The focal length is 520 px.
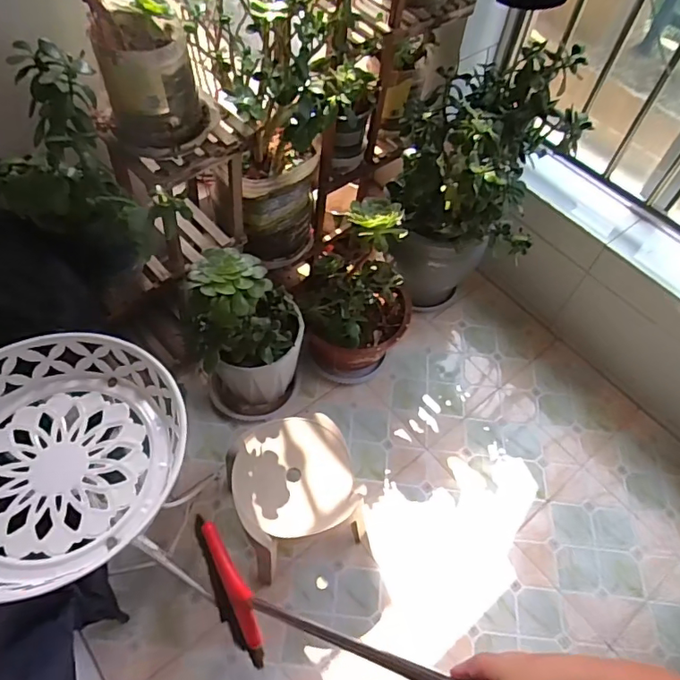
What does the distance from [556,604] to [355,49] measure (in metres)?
1.294

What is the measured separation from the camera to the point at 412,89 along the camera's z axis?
1403 mm

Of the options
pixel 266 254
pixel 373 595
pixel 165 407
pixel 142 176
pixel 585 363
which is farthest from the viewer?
pixel 585 363

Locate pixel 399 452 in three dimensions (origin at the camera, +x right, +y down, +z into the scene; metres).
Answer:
(0.159, 0.301, 1.384)

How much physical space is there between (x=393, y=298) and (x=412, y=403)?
313 mm

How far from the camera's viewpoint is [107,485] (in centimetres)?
62.3

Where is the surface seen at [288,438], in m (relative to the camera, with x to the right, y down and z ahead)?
(-0.110, 0.212, 1.109)

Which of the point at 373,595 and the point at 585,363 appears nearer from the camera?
the point at 373,595

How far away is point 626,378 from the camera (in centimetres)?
147.7

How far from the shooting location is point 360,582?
1211mm

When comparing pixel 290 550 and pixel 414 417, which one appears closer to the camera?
pixel 290 550

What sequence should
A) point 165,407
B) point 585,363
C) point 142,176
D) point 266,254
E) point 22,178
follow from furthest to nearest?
point 585,363 → point 266,254 → point 142,176 → point 22,178 → point 165,407

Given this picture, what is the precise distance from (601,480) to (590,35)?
136.2 cm

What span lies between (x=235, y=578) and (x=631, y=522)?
98.8cm

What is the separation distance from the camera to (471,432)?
4.658ft

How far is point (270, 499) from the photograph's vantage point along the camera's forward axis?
3.416 feet

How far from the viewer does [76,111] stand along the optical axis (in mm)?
828

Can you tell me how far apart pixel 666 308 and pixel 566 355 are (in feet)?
1.123

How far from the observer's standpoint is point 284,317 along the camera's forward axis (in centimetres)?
127.3

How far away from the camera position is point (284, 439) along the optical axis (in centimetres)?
110.8

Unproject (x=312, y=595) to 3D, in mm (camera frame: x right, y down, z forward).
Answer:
(-63, 585, 1184)

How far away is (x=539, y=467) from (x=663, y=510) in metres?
0.313

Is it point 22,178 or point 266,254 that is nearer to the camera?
point 22,178
